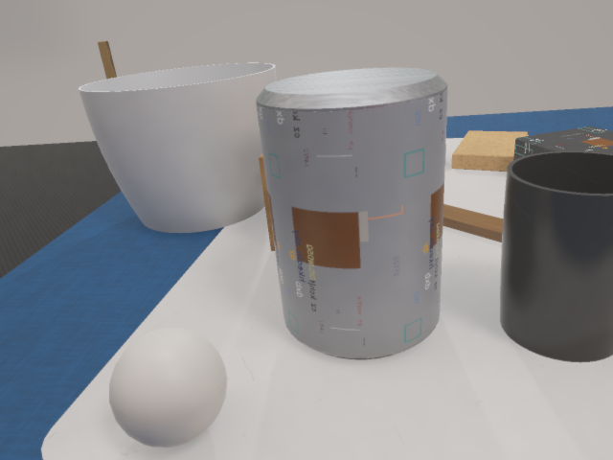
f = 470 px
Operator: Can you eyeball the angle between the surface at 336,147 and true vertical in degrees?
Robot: 0
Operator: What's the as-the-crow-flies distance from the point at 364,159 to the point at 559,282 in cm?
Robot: 8.7
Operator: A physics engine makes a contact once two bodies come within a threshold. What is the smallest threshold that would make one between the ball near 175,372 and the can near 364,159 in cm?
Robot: 3.9
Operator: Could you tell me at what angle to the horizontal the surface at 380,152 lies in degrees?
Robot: 90
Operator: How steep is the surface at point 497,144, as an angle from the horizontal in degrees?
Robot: 0
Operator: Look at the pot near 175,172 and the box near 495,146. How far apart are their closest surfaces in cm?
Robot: 15.5
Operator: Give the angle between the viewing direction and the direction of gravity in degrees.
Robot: 66
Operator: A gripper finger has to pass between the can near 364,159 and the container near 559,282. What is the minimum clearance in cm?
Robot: 2.4
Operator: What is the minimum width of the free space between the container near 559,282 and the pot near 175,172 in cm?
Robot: 17.4
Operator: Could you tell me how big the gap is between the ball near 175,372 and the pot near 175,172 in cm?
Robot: 15.0
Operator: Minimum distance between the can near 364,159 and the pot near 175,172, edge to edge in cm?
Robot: 9.3
